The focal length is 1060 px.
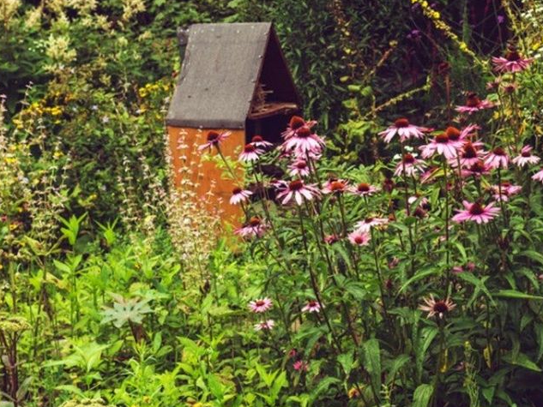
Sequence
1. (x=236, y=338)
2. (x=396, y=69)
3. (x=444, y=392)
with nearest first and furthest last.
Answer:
(x=444, y=392) → (x=236, y=338) → (x=396, y=69)

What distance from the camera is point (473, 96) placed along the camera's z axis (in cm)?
368

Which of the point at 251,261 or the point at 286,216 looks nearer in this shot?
the point at 286,216

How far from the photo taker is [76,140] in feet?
22.1

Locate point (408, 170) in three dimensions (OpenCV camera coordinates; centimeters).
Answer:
(45, -11, 349)

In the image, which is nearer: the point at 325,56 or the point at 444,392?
the point at 444,392

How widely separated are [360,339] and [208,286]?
1.17 meters

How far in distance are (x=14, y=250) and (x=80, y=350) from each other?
1.73 m

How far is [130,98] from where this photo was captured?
743 centimetres

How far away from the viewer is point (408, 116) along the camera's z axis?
802cm

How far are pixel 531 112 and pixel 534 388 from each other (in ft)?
3.13

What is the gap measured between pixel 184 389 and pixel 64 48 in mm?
3828

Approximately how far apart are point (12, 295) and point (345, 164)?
1642 mm

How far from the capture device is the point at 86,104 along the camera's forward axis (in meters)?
7.16

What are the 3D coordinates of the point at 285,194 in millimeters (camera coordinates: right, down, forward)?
(46, -29, 3574)

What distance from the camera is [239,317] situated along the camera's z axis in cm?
444

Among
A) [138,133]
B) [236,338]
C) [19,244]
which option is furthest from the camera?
[138,133]

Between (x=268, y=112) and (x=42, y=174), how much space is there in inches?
49.6

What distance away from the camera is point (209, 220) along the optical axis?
530cm

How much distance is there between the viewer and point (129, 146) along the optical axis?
658 centimetres

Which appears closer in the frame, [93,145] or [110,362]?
[110,362]

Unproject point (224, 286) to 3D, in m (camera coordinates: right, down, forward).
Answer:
(-0.20, 0.36, 4.61)

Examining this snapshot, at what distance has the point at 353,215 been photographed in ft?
12.9
